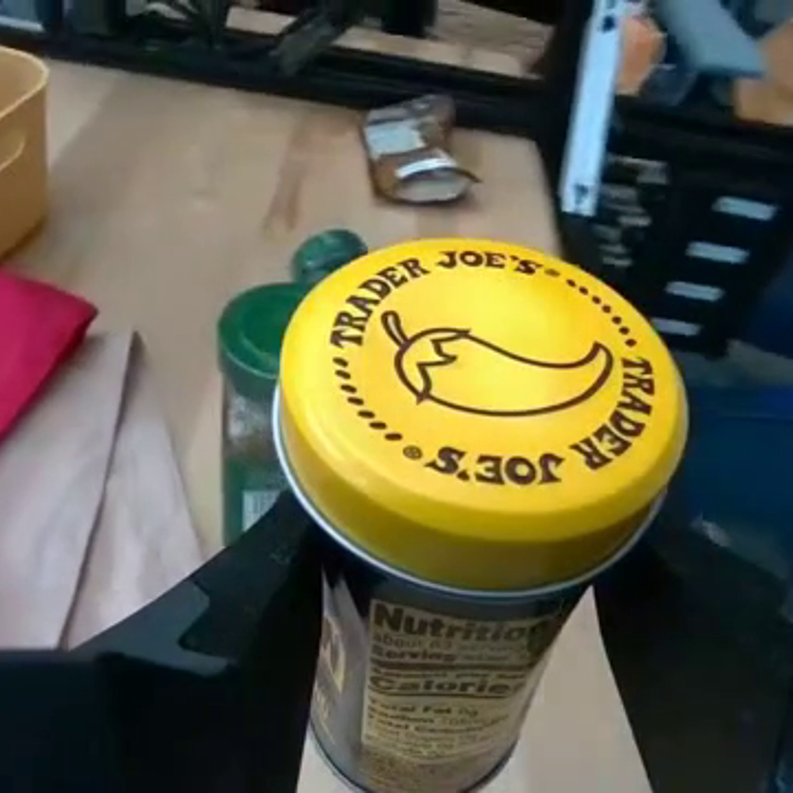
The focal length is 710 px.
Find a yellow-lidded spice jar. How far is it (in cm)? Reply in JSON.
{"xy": [479, 408], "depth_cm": 7.6}
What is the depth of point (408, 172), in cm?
46.9
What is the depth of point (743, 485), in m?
0.579
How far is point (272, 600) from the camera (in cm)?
7.2
